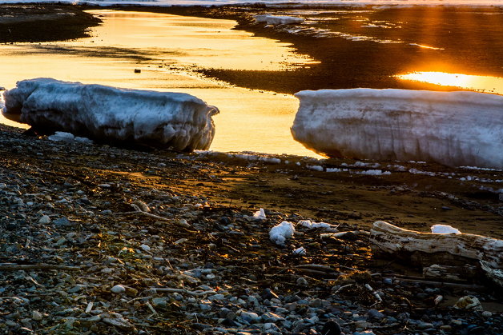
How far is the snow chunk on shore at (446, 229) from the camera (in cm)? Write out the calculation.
Endpoints: (431, 230), (462, 232)
Real span ≈ 34.0 cm
Apparent span = √((462 - 431)² + (232 - 230)²) = 31 px
Focal length ≈ 760 px
Depth = focal length × real span / apparent span = 760 × 34.0 / 31 = 833.5 cm
